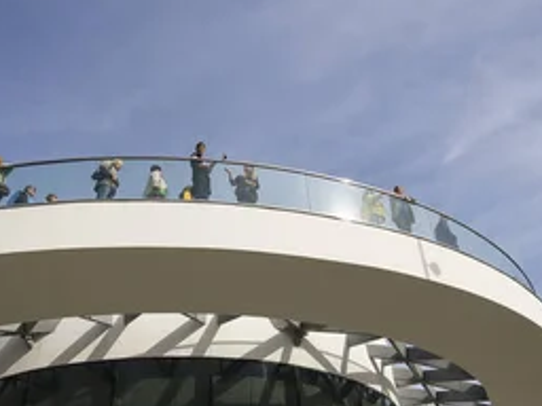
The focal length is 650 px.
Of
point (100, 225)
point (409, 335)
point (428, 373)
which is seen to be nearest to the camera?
point (100, 225)

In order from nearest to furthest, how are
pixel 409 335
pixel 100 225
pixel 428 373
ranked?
pixel 100 225
pixel 409 335
pixel 428 373

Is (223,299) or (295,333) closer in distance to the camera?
(223,299)

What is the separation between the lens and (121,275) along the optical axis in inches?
379

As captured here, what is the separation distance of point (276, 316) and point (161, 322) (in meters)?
2.57

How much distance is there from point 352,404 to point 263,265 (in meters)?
4.82

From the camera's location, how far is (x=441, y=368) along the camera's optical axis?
14.9m

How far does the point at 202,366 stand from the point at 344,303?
3.18 meters

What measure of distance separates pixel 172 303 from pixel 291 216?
2.40 meters

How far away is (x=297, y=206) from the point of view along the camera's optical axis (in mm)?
10081

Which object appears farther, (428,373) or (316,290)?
(428,373)

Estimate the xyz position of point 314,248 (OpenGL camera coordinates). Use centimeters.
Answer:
(64, -70, -961)

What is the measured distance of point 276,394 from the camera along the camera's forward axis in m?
11.9

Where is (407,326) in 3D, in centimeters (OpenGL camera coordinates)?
(237, -217, -1119)

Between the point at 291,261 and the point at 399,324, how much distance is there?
9.08 ft

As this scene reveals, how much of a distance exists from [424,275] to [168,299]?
4039mm

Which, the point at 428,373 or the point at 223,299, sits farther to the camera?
the point at 428,373

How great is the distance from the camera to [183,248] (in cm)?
923

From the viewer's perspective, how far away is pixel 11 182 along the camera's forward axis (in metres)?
9.86

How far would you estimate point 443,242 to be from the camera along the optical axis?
10.9 meters

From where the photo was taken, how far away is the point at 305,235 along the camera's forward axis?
9715 mm

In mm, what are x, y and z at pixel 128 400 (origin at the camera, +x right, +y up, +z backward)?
(-2560, -3556, -11272)

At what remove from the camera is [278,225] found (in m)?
9.76
